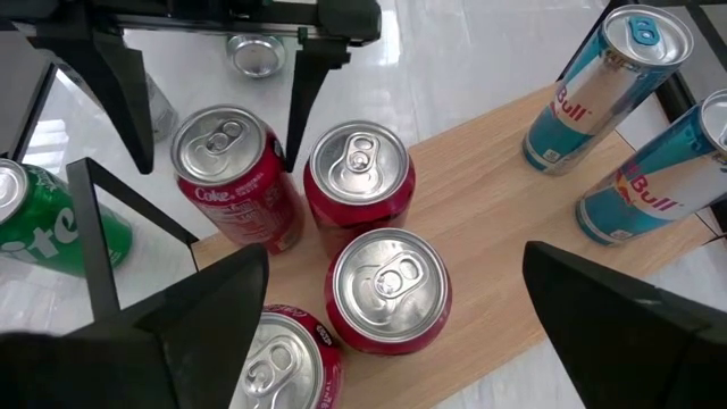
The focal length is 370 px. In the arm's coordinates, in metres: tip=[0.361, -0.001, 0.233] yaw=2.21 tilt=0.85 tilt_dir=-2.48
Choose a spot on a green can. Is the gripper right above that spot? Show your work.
Green can: at (39, 227)
Where the gripper would land: (389, 316)
Error right in the picture ~ -0.244 m
Error up in the picture ~ 0.072 m
Picture right, in the arm's axes = (cos(yaw), sin(yaw)) = (cos(2.21), sin(2.21)) = (-0.597, 0.803)
Picture up, in the arm's axes = (-sin(yaw), cos(yaw)) = (-0.803, -0.597)
Move = error right * picture right + error up * picture up = -0.244 * (-0.597, 0.803) + 0.072 * (-0.803, -0.597) = (0.088, -0.239) m
Goal = tip + move = (0.361, -0.001) + (0.088, -0.239) = (0.449, -0.240) m
Distance to move = sqrt(0.088**2 + (-0.239)**2) = 0.255 m
Lined up (within 0.02 m)? 0.255 >= 0.02, so no
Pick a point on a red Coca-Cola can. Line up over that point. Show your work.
Red Coca-Cola can: at (233, 180)
Where the gripper would land: (389, 316)
Error right in the picture ~ -0.082 m
Error up in the picture ~ 0.069 m
Picture right, in the arm's axes = (cos(yaw), sin(yaw)) = (cos(2.21), sin(2.21)) = (-0.597, 0.803)
Picture up, in the arm's axes = (-sin(yaw), cos(yaw)) = (-0.803, -0.597)
Move = error right * picture right + error up * picture up = -0.082 * (-0.597, 0.803) + 0.069 * (-0.803, -0.597) = (-0.006, -0.107) m
Goal = tip + move = (0.361, -0.001) + (-0.006, -0.107) = (0.355, -0.108) m
Distance to move = sqrt((-0.006)**2 + (-0.107)**2) = 0.107 m
Already lined up (within 0.02 m)? 0.107 >= 0.02, so no
